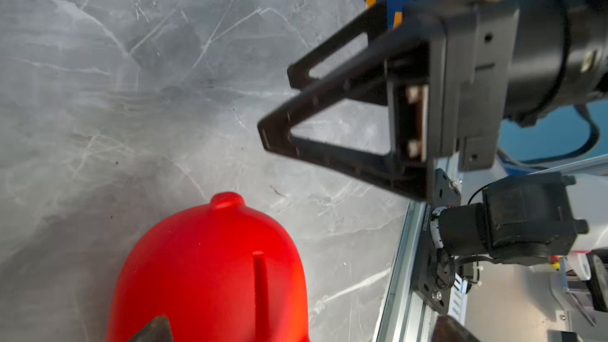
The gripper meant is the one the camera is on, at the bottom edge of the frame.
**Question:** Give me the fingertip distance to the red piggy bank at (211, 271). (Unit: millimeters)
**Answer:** 48

